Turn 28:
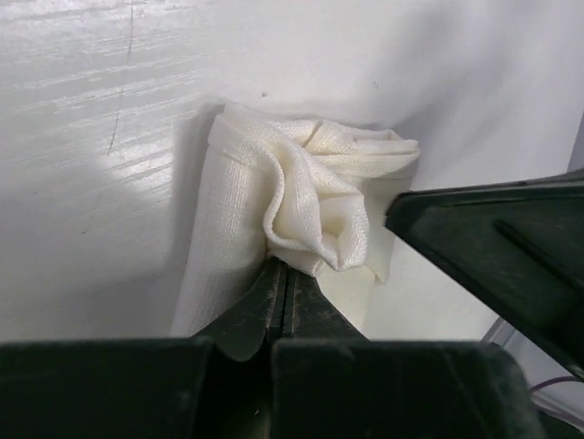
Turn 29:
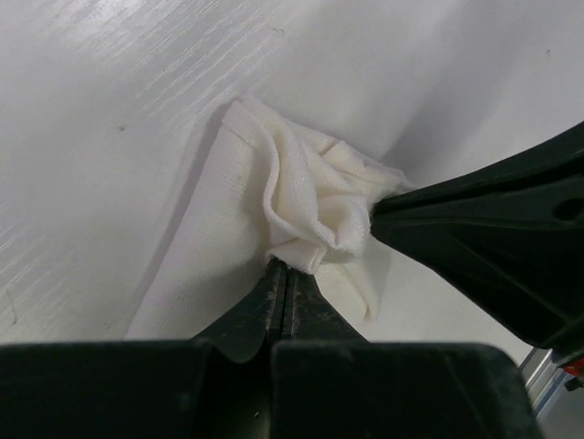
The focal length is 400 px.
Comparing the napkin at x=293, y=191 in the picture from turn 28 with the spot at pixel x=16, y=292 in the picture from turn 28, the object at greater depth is the napkin at x=293, y=191 in the picture from turn 28.
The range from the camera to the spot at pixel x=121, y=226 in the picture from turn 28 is 11 cm.
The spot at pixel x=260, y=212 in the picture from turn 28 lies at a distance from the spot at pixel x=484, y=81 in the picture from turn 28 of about 20 cm.
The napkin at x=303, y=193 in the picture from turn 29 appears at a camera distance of 14 cm.
